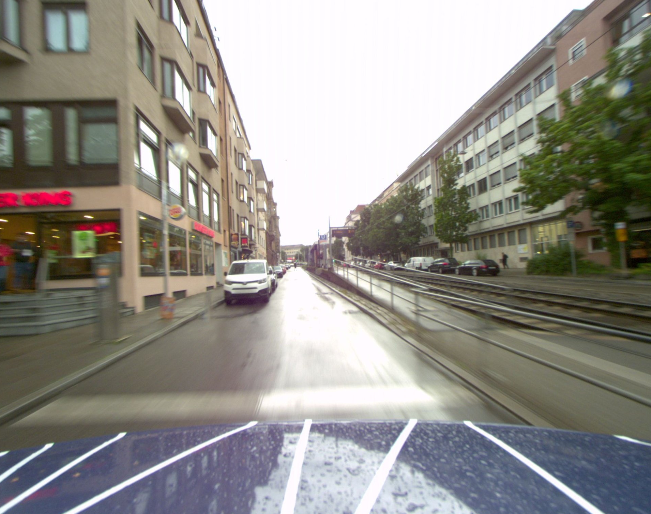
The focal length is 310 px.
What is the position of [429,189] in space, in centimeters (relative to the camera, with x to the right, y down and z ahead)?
(1620, -1045, 5002)

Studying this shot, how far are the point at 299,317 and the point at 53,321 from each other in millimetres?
6194

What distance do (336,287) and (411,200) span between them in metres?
34.4

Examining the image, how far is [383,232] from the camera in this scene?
4987 cm

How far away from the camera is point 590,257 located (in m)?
24.1

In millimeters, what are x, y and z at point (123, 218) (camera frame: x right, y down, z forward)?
(-6359, -1185, 9421)

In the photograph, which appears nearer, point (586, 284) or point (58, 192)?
point (58, 192)

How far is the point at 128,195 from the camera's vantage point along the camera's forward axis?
9486 millimetres

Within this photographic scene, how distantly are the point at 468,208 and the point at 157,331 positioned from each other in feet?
118

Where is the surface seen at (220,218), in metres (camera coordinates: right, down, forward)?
(-7.53, -2.74, 21.72)

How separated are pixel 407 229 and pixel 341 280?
32528mm

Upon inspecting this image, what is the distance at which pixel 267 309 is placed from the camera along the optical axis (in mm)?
11148

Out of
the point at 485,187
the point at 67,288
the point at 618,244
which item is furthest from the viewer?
the point at 485,187

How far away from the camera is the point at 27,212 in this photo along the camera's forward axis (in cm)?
911

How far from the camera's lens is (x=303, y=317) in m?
9.09

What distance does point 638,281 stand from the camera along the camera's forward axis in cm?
1633

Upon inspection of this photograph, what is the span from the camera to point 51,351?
5729mm

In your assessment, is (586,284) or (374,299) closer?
(374,299)

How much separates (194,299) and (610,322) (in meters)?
14.7

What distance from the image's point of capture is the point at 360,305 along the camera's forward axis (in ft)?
34.6

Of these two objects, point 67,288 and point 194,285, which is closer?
point 67,288

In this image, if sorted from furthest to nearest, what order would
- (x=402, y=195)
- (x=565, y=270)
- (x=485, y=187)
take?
(x=402, y=195)
(x=485, y=187)
(x=565, y=270)

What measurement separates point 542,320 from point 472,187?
3371 centimetres
